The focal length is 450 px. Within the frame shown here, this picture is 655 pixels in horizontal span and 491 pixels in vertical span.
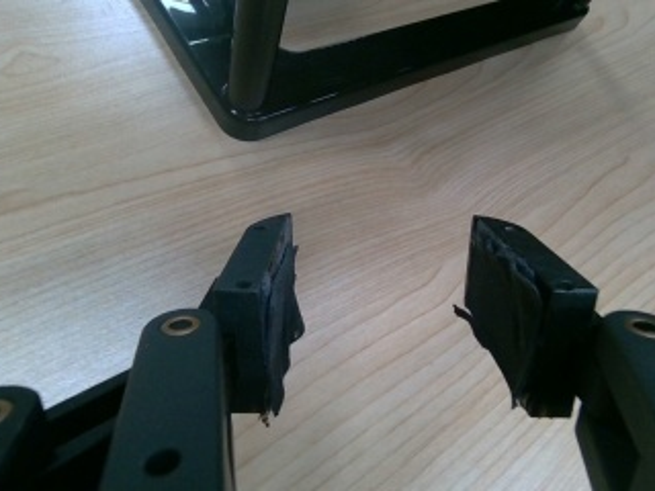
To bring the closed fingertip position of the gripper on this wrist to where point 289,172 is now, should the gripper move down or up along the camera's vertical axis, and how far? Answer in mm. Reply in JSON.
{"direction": "up", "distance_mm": 33}

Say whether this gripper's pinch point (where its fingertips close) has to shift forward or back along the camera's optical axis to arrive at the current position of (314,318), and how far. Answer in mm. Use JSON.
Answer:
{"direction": "forward", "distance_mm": 55}

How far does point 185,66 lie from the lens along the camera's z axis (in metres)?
0.19

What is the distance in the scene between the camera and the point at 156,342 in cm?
6.9

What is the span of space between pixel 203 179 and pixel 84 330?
0.07 m

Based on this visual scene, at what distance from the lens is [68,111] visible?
17.5 cm

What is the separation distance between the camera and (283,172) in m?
0.19

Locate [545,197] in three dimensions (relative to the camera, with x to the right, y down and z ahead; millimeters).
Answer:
(112, -25, 225)

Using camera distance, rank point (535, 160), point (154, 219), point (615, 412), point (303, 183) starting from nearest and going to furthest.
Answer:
point (615, 412), point (154, 219), point (303, 183), point (535, 160)

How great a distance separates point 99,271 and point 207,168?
57 millimetres

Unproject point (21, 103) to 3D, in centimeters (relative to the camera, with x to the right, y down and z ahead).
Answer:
(-11.6, -5.4, 17.1)

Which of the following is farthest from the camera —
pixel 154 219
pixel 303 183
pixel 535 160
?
pixel 535 160

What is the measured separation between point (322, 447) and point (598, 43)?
31.8 centimetres

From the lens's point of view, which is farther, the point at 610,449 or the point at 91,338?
the point at 91,338

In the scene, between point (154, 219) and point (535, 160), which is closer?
point (154, 219)

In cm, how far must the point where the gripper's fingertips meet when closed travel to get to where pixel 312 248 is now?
6.9

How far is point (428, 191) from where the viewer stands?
206mm

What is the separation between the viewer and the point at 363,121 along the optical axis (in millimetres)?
213

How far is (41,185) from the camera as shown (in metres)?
0.16

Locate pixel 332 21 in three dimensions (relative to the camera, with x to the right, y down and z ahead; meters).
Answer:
(0.003, -0.120, 0.236)

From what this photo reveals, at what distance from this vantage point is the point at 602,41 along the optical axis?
30.2 cm

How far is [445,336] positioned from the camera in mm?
177

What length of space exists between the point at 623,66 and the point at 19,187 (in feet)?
1.16

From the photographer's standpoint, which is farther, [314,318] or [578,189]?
[578,189]

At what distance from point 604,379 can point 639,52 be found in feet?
1.12

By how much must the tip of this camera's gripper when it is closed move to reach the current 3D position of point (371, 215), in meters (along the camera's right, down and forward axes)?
(0.006, -0.015, 0.080)

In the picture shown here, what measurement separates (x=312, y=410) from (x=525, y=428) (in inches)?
3.34
